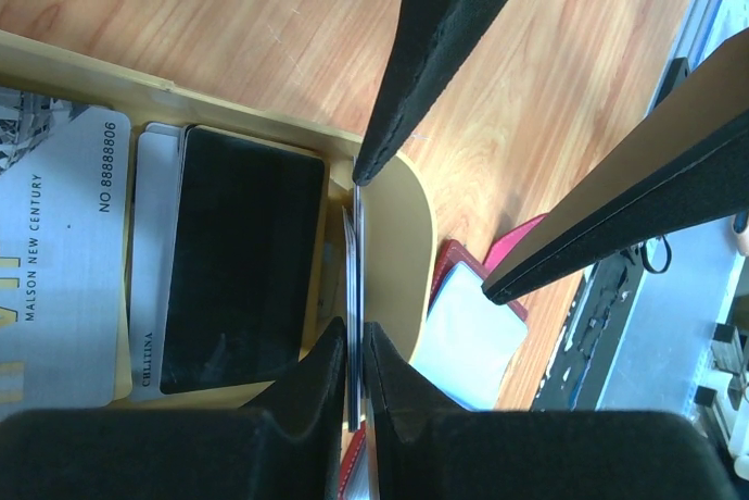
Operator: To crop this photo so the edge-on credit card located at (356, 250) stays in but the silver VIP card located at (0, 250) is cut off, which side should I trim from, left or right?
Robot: Left.
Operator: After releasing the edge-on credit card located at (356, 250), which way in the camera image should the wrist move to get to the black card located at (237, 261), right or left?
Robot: Left.
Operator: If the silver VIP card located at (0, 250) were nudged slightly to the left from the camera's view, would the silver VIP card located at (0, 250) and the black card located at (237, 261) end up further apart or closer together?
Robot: Further apart.
